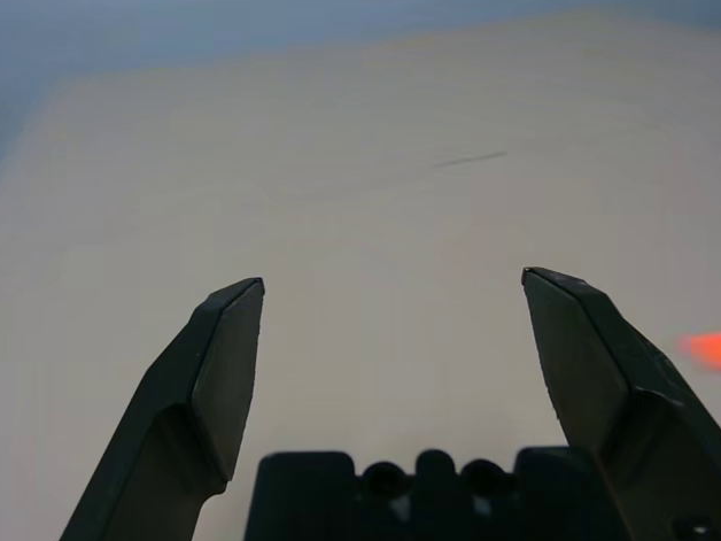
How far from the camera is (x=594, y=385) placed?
85 mm

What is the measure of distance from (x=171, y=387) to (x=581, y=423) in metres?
0.078

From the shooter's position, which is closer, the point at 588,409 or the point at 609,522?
the point at 609,522

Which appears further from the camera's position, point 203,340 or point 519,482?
point 203,340

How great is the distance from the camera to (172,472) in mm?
77

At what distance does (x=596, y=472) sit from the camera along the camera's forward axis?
0.199ft

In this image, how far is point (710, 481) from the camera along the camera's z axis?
62 millimetres

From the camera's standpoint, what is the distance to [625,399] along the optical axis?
2.94 inches

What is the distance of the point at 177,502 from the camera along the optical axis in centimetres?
7.8

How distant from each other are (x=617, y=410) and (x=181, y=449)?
0.076 meters

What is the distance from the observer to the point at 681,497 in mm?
66

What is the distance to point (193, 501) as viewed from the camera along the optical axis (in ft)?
0.274

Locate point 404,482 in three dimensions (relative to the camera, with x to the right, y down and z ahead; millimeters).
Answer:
(6, 30, 63)

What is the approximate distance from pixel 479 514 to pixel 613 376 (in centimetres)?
3.8

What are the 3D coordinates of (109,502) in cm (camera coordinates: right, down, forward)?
(-3.5, 3.2, 6.2)

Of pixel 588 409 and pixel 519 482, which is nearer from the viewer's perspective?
pixel 519 482

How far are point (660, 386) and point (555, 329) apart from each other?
31mm

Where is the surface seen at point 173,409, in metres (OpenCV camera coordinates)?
(-0.032, 0.024, 0.076)

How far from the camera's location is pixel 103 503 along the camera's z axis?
62mm

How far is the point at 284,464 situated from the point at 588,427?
5.9cm
